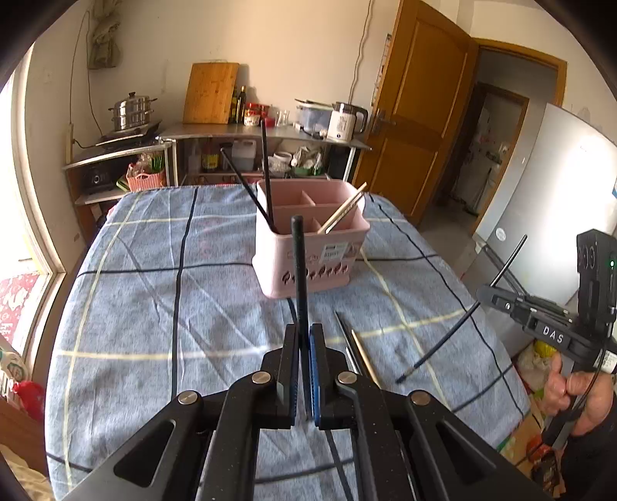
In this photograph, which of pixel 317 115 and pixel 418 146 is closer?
pixel 317 115

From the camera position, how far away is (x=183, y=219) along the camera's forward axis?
1.444 ft

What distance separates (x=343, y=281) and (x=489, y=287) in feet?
0.781

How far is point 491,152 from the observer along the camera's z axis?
2.533m

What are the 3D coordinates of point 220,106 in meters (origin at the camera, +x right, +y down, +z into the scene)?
(-0.541, -1.031, 1.168)

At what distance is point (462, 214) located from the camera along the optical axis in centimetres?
303.6

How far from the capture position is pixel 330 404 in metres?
0.070

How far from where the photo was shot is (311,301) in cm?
34.8

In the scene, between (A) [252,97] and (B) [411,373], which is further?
(A) [252,97]

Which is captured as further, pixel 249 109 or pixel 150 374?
pixel 249 109

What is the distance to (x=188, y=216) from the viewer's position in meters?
0.452

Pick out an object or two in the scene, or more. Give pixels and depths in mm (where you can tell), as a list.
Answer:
- steamer pot [130,112]: 805 mm
- metal chopstick [349,347]
- black chopstick [299,265]
- pink utensil basket [310,246]

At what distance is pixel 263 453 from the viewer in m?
0.184

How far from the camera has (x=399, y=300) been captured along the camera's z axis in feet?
1.243

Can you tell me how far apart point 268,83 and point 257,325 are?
1.593 meters

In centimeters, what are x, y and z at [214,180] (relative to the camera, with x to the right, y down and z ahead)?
(-64.0, -63.0, 150.1)

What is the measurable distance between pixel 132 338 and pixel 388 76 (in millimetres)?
1657

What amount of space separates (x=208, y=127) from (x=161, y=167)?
1.167 feet
